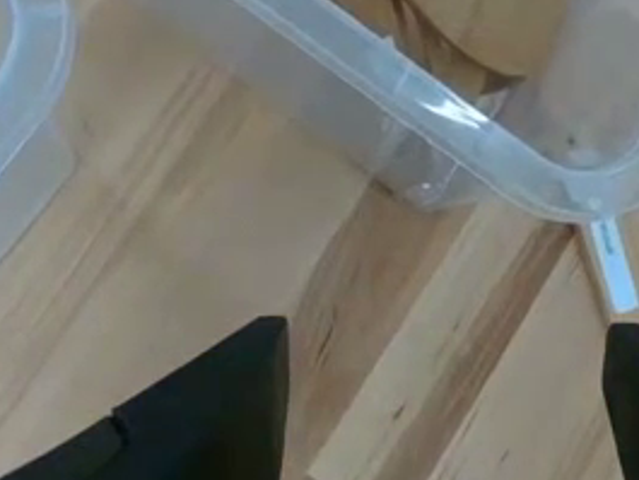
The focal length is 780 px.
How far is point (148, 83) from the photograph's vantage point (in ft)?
1.080

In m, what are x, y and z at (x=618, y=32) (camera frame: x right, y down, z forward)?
(0.141, -0.098, 0.357)

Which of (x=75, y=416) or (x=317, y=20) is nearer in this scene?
(x=317, y=20)

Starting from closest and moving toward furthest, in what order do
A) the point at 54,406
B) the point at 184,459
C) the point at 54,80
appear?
the point at 184,459 < the point at 54,80 < the point at 54,406

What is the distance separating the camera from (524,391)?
1.094ft

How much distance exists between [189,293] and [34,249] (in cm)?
6.2

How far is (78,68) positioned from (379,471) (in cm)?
20.7

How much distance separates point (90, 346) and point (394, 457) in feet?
0.428

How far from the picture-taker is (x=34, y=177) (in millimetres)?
320

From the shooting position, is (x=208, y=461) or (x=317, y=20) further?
(x=317, y=20)

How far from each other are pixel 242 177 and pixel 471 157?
0.160 meters

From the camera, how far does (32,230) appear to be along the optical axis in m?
0.318

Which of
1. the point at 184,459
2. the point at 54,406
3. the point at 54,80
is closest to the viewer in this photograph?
the point at 184,459

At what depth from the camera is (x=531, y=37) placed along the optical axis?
1.093ft

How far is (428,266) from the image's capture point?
0.334m

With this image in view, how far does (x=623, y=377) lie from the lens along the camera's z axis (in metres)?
0.098

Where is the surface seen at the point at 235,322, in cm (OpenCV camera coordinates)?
(-3.4, 3.3, 32.2)

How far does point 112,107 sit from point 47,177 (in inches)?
1.51

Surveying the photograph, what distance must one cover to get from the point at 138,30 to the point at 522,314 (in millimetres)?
203

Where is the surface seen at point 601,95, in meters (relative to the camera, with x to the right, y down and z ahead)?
(0.131, -0.067, 0.351)

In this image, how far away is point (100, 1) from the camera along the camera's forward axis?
0.331 m

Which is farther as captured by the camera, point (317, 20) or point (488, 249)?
point (488, 249)

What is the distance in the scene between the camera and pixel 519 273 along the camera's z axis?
1.111ft
